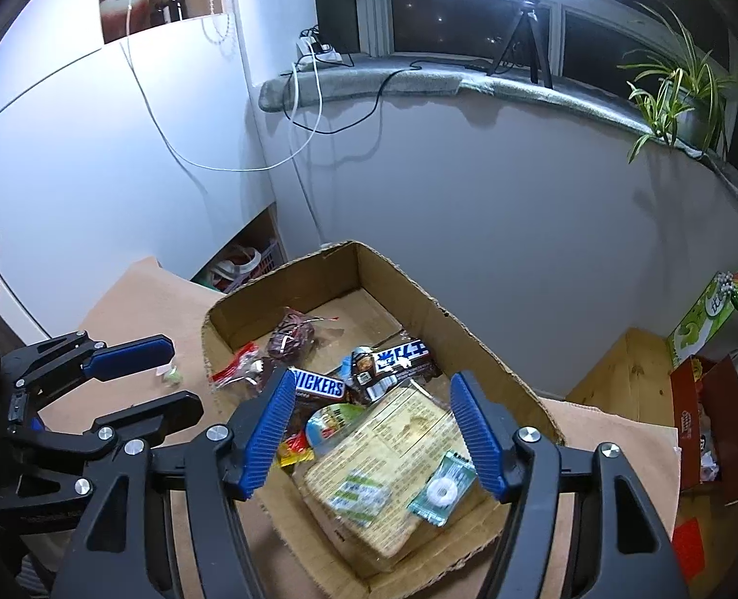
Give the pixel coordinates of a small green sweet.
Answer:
[173,375]

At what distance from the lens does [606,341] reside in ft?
1.940

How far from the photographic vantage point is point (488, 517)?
143 mm

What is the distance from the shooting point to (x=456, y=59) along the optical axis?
0.878 metres

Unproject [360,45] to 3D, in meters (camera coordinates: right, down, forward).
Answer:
(-0.035, -1.028, 0.894)

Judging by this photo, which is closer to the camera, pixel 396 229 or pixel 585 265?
pixel 585 265

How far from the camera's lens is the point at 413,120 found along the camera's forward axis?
1.522ft

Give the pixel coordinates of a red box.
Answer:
[695,418]

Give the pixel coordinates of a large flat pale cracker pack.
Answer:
(383, 457)

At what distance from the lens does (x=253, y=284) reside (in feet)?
0.837

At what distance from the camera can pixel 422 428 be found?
0.583 ft

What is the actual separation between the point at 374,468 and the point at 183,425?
11.3 centimetres

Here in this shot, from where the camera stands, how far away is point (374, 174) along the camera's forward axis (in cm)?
58.0

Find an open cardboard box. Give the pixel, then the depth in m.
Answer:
(471,340), 0.204 m

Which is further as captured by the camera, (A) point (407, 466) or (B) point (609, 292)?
(B) point (609, 292)

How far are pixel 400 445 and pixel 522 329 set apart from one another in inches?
25.25

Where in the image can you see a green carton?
(700,321)

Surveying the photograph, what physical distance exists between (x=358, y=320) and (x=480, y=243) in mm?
402

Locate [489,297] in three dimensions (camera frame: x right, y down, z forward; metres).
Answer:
(0.285, -0.004, 0.672)

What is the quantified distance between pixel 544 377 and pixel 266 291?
0.847 metres

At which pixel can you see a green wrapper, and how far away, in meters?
(441,489), 0.149 meters

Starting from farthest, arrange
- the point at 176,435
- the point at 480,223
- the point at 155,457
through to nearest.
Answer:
the point at 480,223 → the point at 176,435 → the point at 155,457

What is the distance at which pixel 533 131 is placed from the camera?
15.02 inches
